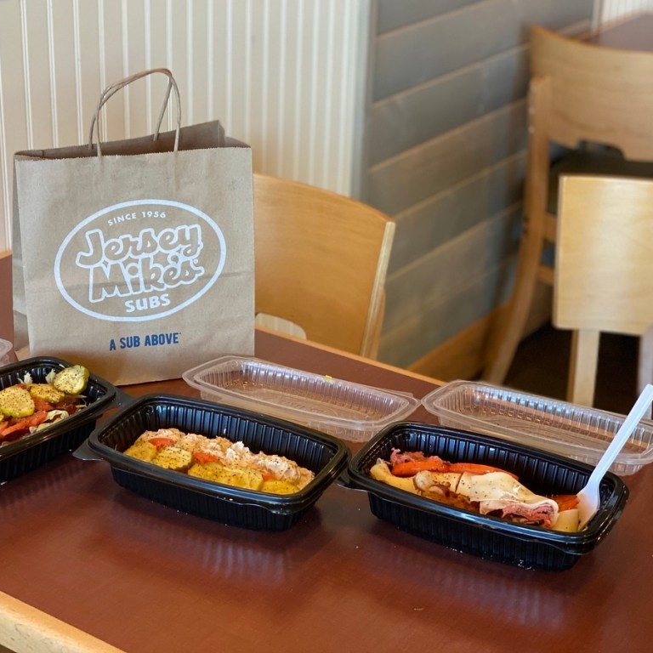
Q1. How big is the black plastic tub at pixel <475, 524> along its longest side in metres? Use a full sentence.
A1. Based on the photo, the length of the black plastic tub at pixel <475, 524> is estimated at 0.22 m.

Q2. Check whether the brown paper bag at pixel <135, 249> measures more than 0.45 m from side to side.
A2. no

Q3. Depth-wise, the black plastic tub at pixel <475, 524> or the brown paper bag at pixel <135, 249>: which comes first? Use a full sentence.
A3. Between the black plastic tub at pixel <475, 524> and the brown paper bag at pixel <135, 249>, the one that comes first in depth is the black plastic tub.

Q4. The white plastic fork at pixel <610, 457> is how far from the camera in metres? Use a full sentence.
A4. The photo places the white plastic fork at pixel <610, 457> at a depth of 1.32 m.

